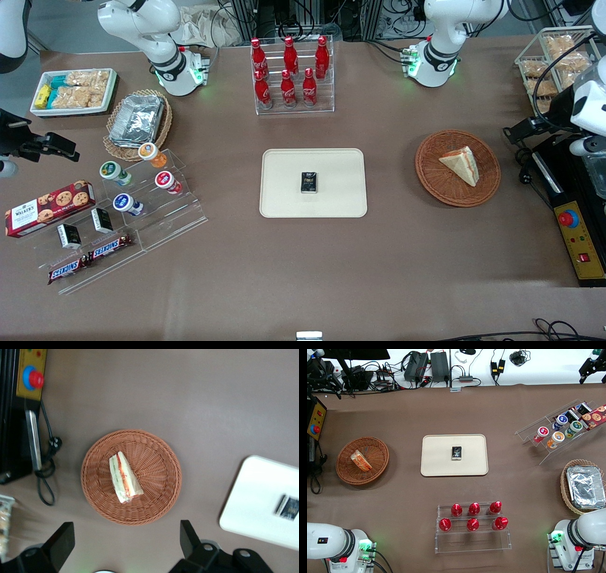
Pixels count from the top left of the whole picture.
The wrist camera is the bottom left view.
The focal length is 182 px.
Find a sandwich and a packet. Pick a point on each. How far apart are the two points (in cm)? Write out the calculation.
Sandwich: at (123, 477), depth ≈ 48.8 cm
Packet: at (287, 506), depth ≈ 58.0 cm
Gap in the image plane ≈ 52.2 cm
Depth gap = 58.0 - 48.8 = 9.2 cm
Straight-line distance = √(gap in the image plane² + depth gap²) = √(52.2² + 9.2²) = 53.0 cm
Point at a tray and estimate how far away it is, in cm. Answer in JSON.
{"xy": [263, 508], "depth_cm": 60.5}
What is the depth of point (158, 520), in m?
0.61
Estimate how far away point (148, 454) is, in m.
0.55
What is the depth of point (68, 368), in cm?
51.1
